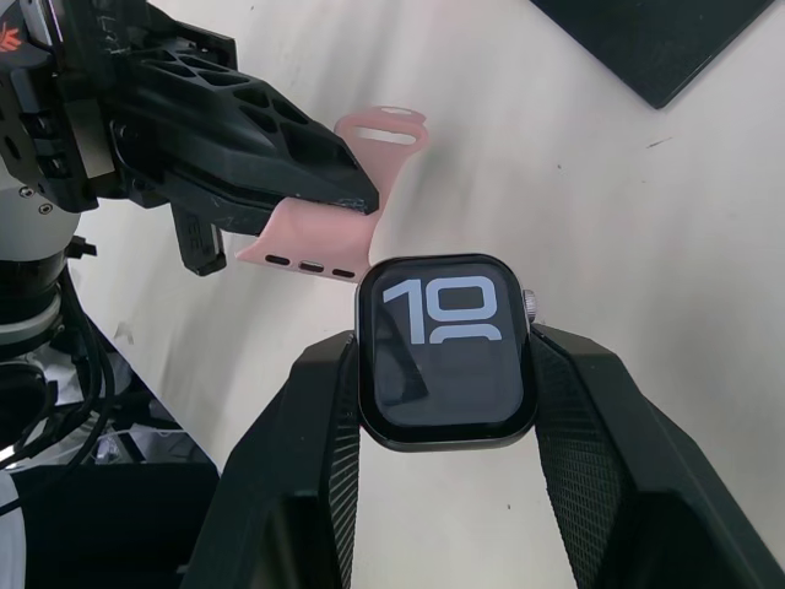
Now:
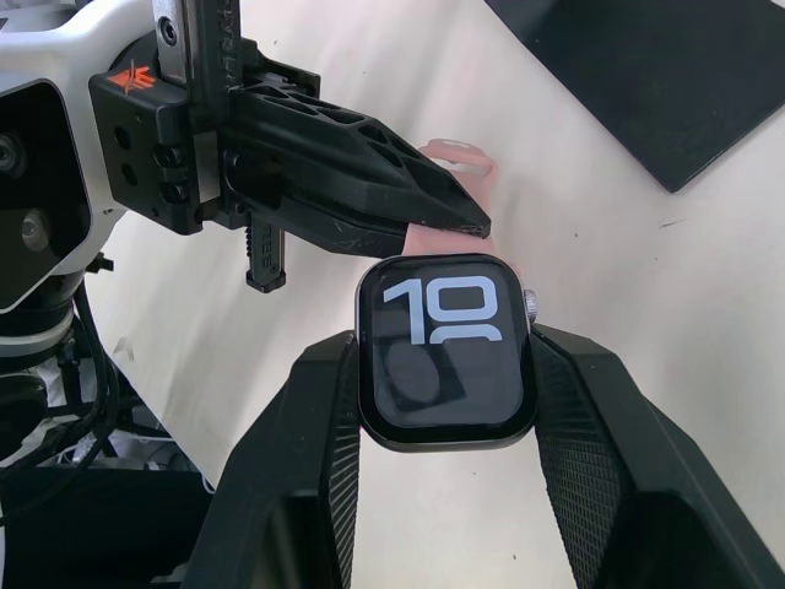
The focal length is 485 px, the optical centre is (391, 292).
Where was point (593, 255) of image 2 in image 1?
[570, 202]
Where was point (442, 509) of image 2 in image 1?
[425, 478]
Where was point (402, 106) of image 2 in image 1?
[373, 61]
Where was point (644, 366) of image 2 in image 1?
[626, 317]
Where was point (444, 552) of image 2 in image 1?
[429, 521]
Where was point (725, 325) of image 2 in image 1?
[711, 267]
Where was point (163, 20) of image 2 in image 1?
out of view
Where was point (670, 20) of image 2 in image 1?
out of view
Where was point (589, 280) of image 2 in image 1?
[567, 229]
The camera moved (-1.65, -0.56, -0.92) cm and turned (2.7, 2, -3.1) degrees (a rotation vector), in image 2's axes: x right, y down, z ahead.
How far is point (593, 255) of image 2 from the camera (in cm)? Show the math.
Same point in image 1: (570, 202)
Lens distortion: small
Without the rotation = (570, 202) rotated by (-2.7, -2, 3.1) degrees = (554, 236)
Disparity in x = 554 - 593 = -39 px
Pixels from centre = 554 - 391 = 163 px
Depth = (focal length × move right - pixels from centre × move ahead) / disparity = (485 × (-1.65) - 163 × (-0.92)) / (-39) = (-800.25 - (-149.96)) / (-39) = -650.29 / (-39) = 16.7 cm
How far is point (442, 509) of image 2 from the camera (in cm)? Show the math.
Same point in image 1: (425, 478)
Lens distortion: small
Without the rotation = (425, 478) rotated by (-2.7, -2, 3.1) degrees = (398, 506)
Disparity in x = 398 - 442 = -44 px
Pixels from centre = 398 - 391 = 7 px
Depth = (focal length × move right - pixels from centre × move ahead) / disparity = (485 × (-1.65) - 7 × (-0.92)) / (-44) = (-800.25 - (-6.44)) / (-44) = -793.81 / (-44) = 18.0 cm
